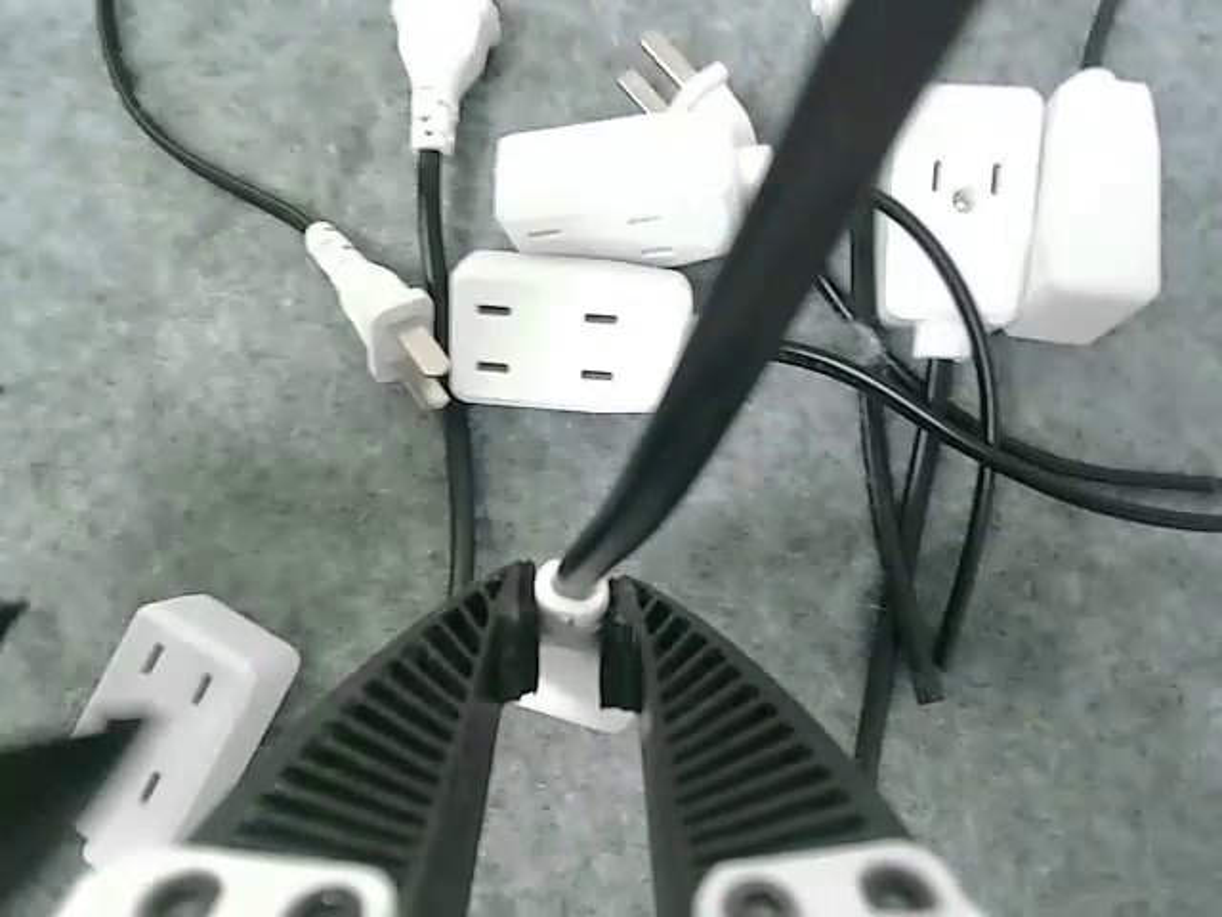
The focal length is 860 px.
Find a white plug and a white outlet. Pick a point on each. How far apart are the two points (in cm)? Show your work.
White plug: pixel (548, 333), depth ≈ 18.3 cm
White outlet: pixel (193, 667), depth ≈ 18.0 cm
Difference in the image plane ≈ 10.1 cm
Depth difference = 18.3 - 18.0 = 0.3 cm
Straight-line distance = √(difference in the image plane² + depth difference²) = √(10.1² + 0.3²) = 10.1 cm
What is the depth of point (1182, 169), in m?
0.194
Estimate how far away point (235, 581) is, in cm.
20.1
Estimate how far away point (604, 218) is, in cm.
18.2
